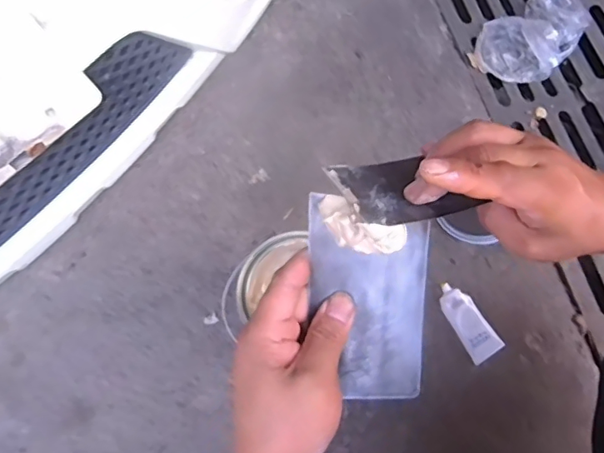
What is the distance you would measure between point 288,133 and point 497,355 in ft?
1.695

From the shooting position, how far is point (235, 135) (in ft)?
3.266

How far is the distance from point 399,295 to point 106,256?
0.719m

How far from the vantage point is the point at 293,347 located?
318 mm

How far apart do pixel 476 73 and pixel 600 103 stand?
0.821 ft

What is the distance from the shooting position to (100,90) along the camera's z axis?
2.659 feet

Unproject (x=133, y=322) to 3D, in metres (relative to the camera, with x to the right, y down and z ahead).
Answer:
(-0.264, 0.153, 0.899)

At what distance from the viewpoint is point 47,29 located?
697mm

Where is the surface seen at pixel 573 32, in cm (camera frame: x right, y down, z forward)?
(52.6, -37.7, 98.6)

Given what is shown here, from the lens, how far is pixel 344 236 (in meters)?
0.304

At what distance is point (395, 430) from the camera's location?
801 mm

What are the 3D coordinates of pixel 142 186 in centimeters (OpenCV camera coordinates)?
(-27.3, -6.9, 97.3)

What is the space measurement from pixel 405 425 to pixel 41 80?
68.4 cm

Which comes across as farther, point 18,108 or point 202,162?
point 202,162

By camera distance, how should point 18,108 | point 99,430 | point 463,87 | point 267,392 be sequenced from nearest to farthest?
point 267,392, point 18,108, point 99,430, point 463,87

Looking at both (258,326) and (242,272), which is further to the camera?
(242,272)

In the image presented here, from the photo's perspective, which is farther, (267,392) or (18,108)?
(18,108)

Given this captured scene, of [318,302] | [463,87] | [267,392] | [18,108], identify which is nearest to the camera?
[267,392]

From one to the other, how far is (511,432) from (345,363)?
0.536m

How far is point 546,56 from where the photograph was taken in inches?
38.02

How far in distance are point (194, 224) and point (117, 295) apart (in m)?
0.166

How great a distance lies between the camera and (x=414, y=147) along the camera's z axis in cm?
91.9

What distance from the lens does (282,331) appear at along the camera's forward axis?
0.316 m
